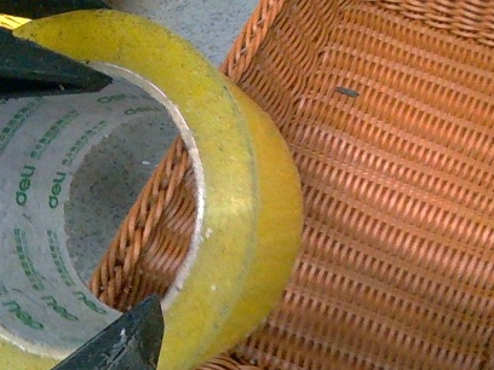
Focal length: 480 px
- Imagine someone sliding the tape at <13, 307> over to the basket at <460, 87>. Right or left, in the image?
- Right
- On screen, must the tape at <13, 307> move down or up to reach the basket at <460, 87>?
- Up
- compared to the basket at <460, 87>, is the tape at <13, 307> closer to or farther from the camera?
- Closer
